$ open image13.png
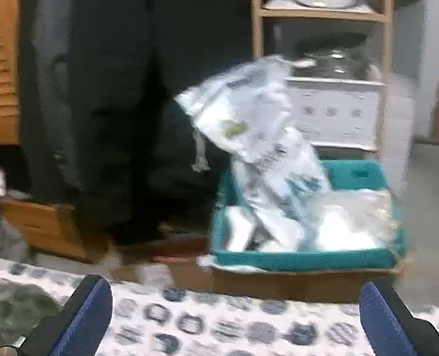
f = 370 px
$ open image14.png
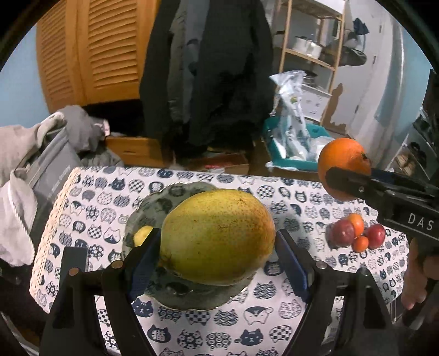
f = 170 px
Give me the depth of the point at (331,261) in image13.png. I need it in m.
0.598 m
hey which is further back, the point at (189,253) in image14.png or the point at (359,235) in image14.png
the point at (359,235) in image14.png
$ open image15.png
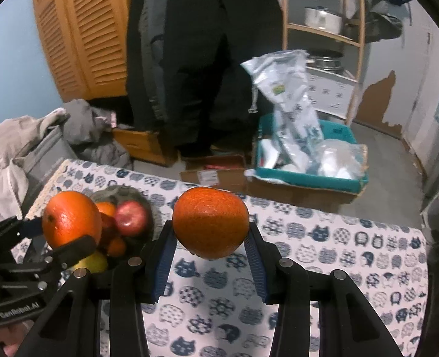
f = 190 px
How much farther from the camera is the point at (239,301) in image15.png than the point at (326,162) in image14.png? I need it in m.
0.136 m
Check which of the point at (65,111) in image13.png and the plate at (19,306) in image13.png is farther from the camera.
the point at (65,111) in image13.png
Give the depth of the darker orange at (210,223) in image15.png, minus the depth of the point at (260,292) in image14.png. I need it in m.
-0.151 m
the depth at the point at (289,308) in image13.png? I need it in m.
0.472 m
